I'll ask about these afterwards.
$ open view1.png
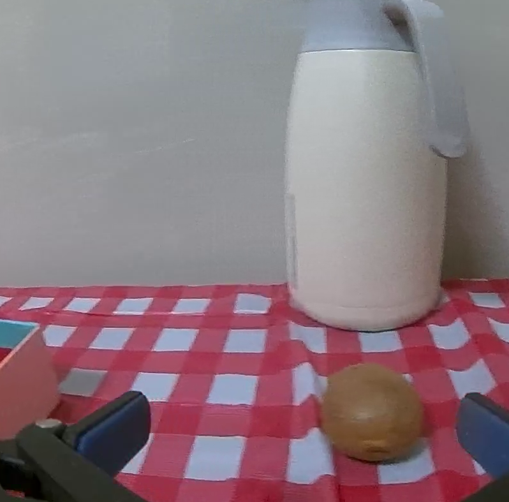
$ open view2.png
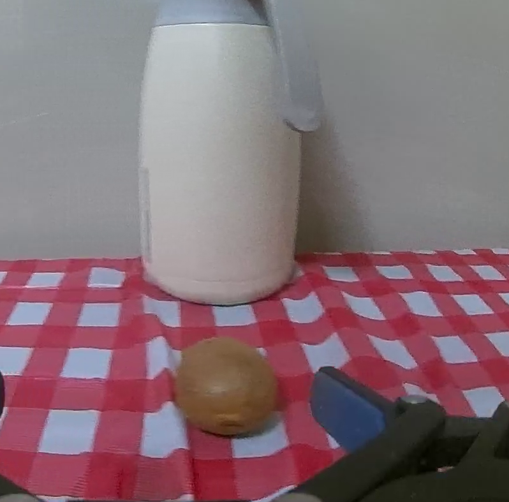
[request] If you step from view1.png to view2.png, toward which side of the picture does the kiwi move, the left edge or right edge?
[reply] Left edge.
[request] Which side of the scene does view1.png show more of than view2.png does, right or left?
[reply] Left.
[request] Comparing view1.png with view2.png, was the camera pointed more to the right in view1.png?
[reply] No.
